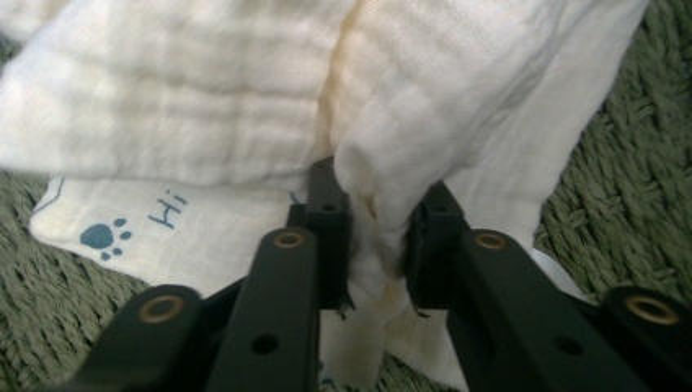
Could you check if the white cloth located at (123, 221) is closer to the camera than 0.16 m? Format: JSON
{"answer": true}
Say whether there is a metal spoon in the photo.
No, there isn't.
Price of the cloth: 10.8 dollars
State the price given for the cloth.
The price given for the cloth is 10.8 dollars.
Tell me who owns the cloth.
The photo can't show who owns the cloth, so I can't tell.
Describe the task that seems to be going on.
The gripper seems to be picking up or handling a piece of cloth on a green woven surface.
